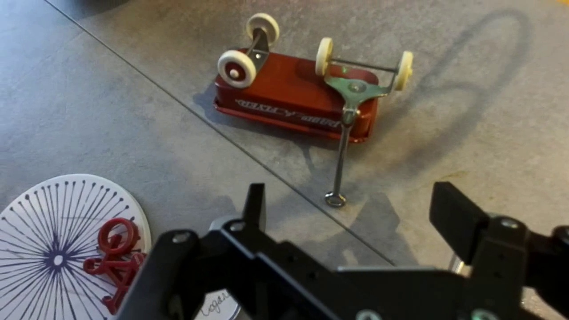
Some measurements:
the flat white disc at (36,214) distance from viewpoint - 195 mm
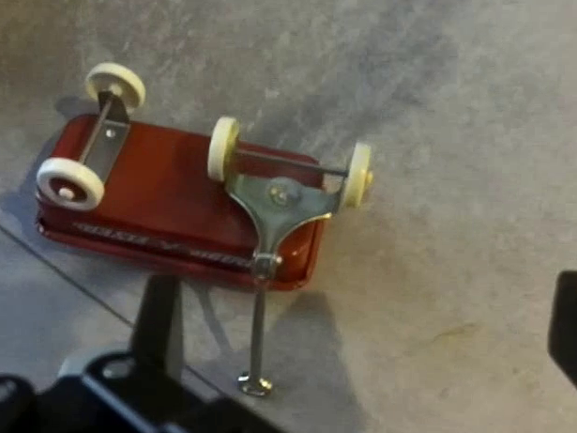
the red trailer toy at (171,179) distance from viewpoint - 230 mm
